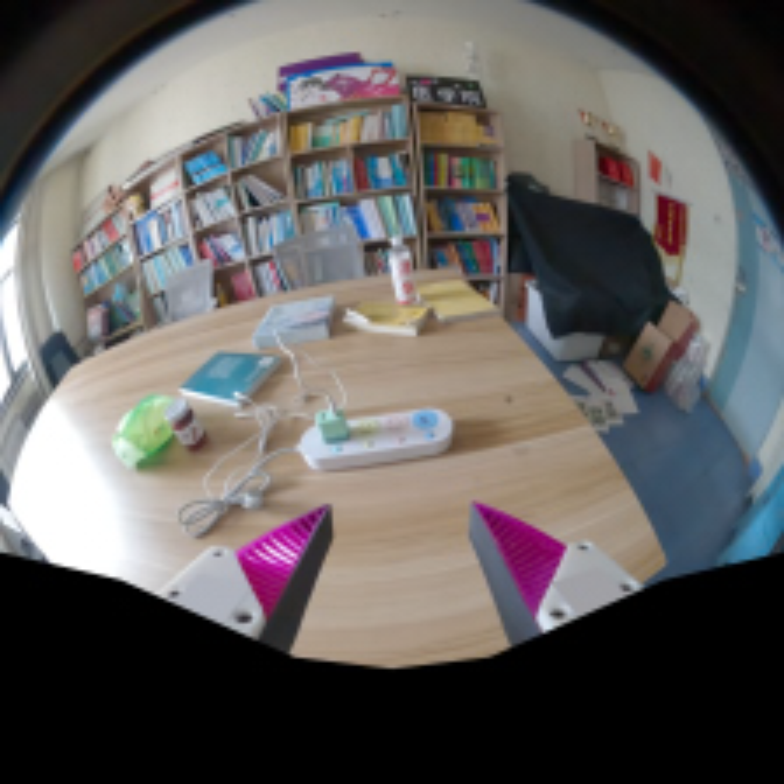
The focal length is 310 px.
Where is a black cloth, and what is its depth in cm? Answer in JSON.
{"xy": [572, 253], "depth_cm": 160.5}
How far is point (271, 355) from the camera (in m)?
0.736
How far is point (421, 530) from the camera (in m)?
0.351
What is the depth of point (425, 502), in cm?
38.3
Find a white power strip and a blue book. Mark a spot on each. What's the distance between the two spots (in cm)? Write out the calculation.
White power strip: pixel (379, 439), depth ~ 44.2 cm
Blue book: pixel (232, 376), depth ~ 64.1 cm
Offset in the image plane ~ 36.6 cm
Depth offset = 64.1 - 44.2 = 19.9 cm
Total distance = sqrt(offset in the image plane**2 + depth offset**2) = sqrt(36.6**2 + 19.9**2) = 41.7 cm
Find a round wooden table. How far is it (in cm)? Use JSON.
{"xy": [526, 474], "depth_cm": 39.7}
